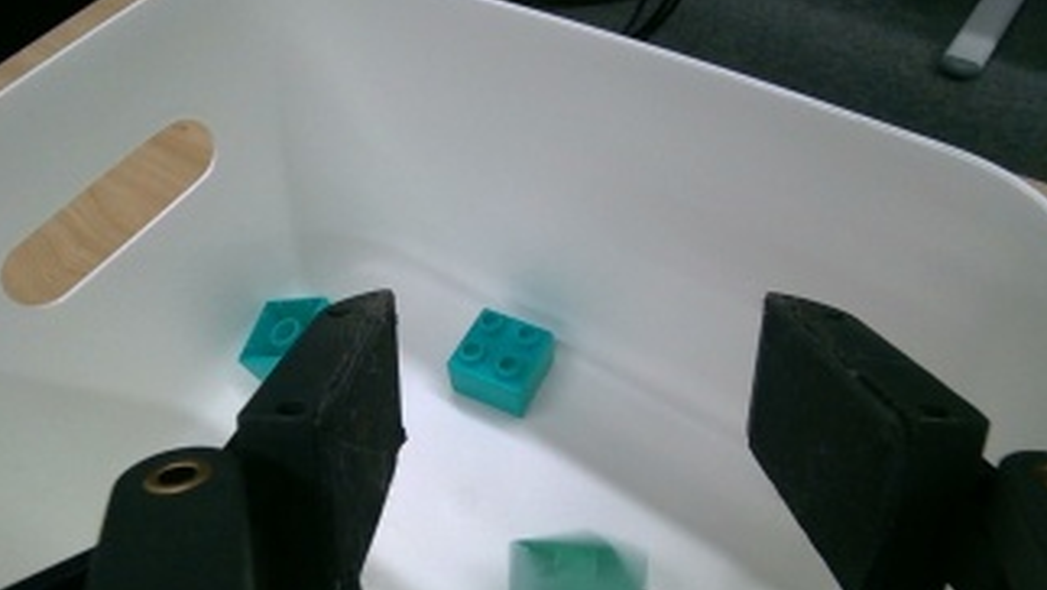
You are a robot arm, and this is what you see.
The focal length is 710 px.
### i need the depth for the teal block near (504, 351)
10.8 inches

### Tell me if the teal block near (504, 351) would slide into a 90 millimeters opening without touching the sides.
Yep

